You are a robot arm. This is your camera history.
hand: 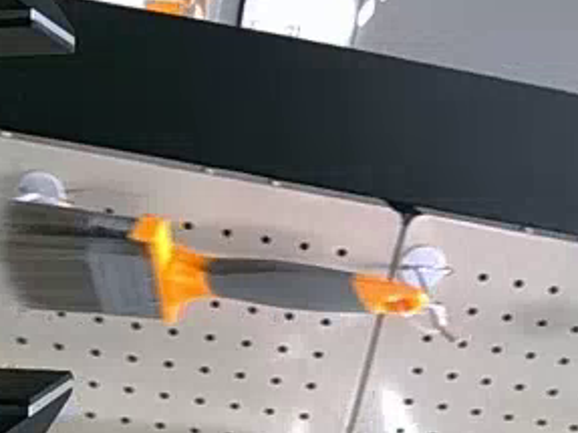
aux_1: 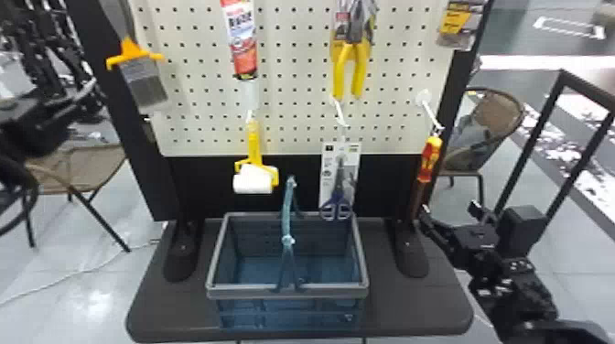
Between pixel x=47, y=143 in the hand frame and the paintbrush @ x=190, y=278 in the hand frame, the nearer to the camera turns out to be the paintbrush @ x=190, y=278 in the hand frame.
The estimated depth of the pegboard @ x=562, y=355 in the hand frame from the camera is 14.0 inches.
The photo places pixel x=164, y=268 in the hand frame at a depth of 9.0 inches.
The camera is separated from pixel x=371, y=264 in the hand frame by 13.1 inches.
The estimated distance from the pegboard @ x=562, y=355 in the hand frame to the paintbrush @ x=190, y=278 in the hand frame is 12.3 inches.
